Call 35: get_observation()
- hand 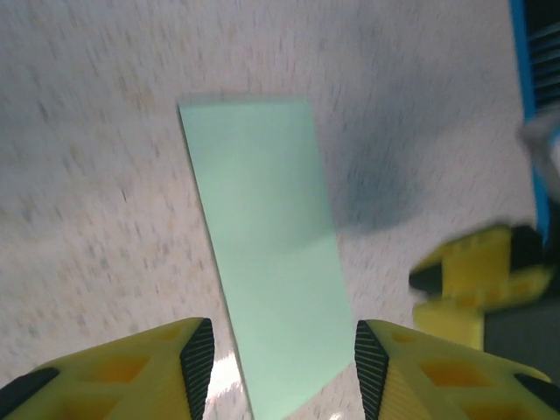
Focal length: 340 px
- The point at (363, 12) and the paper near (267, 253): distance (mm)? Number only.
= 213
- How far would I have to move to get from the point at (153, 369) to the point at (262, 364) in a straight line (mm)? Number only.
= 157
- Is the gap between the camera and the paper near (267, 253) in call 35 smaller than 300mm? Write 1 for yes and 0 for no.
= 1
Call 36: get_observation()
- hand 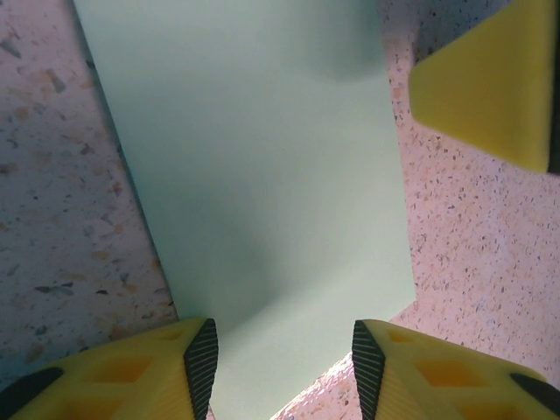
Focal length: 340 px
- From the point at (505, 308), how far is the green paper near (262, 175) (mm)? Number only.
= 188
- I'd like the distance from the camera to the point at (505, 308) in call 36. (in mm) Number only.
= 203
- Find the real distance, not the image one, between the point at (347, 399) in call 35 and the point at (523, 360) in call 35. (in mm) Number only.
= 138
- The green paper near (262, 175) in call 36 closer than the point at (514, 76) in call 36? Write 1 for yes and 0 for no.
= 0
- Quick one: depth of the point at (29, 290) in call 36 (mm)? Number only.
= 71
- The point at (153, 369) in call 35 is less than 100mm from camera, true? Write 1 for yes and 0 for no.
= 1
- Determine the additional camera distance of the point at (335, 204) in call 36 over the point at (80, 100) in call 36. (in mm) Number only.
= 44
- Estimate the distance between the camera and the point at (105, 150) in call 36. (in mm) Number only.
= 76
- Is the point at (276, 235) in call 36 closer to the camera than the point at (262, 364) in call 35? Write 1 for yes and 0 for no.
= 1
